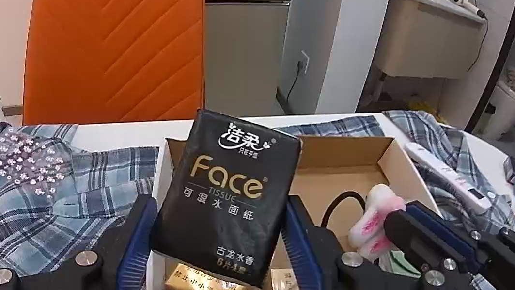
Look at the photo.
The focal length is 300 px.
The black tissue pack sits 4.2 inches from the camera.
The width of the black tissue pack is 1.8 inches.
